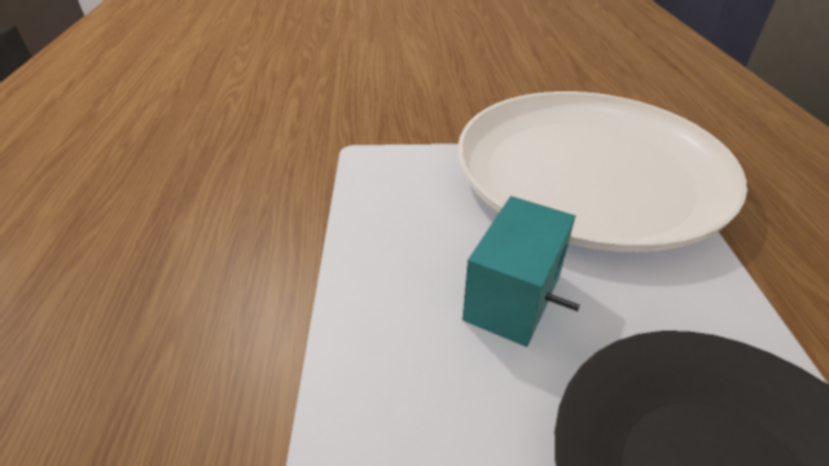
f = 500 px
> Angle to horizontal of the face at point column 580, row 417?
31 degrees
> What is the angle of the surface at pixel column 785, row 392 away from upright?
59 degrees
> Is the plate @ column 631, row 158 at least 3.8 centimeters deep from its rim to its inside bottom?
no
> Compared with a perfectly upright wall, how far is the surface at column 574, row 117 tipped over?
69 degrees
